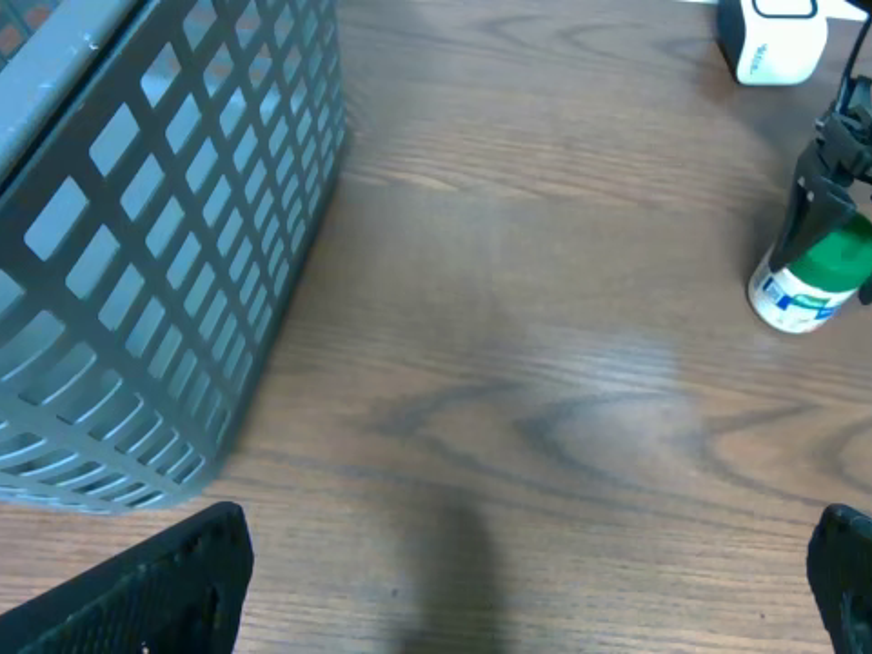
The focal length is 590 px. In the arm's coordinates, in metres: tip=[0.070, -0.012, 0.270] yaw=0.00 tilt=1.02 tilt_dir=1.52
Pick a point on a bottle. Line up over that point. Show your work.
Bottle: at (798, 293)
Spot straight below the gripper: (480, 652)
Offset right in the image ~ 0.214 m
Offset up in the image ~ 0.225 m
Image right, in the arm's axes = (cos(yaw), sin(yaw)) = (cos(0.00), sin(0.00)) = (1.000, 0.000)
Image up, in the arm's axes = (-sin(yaw), cos(yaw)) = (0.000, 1.000)
Move = offset right * image right + offset up * image up = 0.214 * (1.000, 0.000) + 0.225 * (0.000, 1.000) = (0.214, 0.225) m
Target = tip + move = (0.070, -0.012) + (0.214, 0.225) = (0.284, 0.213) m
Length of the move = sqrt(0.214**2 + 0.225**2) = 0.311 m
Lined up already (within 0.02 m)? 0.311 >= 0.02, so no
